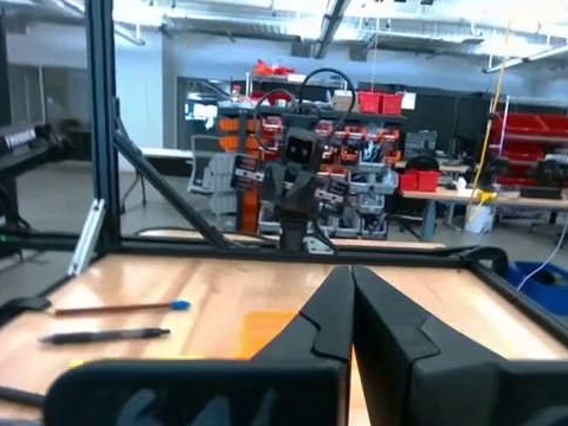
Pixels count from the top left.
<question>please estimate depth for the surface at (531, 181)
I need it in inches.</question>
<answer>106.0 in</answer>
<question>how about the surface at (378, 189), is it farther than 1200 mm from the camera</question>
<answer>yes</answer>
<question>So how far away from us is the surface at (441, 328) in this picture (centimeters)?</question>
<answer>6.6 cm</answer>
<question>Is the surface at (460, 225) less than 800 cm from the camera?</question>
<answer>yes</answer>
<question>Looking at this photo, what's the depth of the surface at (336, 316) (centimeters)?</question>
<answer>7.2 cm</answer>
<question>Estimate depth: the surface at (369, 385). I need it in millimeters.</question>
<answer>81 mm</answer>
